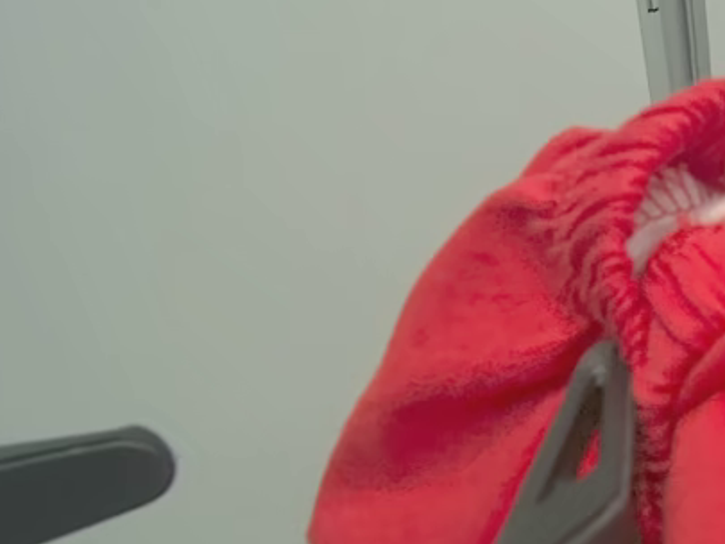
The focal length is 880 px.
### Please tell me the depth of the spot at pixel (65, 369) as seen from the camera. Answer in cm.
69.5

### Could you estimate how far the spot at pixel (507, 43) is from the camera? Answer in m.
0.771

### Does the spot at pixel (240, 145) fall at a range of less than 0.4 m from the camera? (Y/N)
N.

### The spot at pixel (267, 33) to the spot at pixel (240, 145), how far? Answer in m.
0.083

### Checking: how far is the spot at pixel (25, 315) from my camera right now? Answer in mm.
677

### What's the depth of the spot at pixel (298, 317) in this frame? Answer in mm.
752

